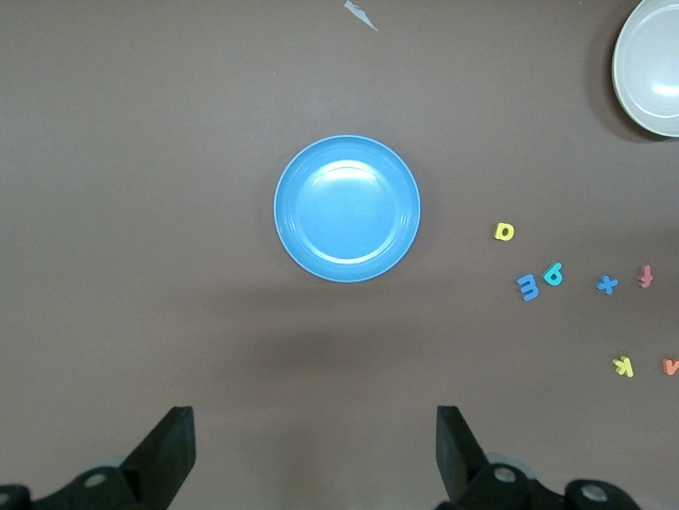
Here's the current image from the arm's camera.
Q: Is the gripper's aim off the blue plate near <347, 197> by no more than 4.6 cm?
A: nope
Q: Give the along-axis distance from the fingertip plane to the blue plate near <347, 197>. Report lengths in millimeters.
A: 415 mm
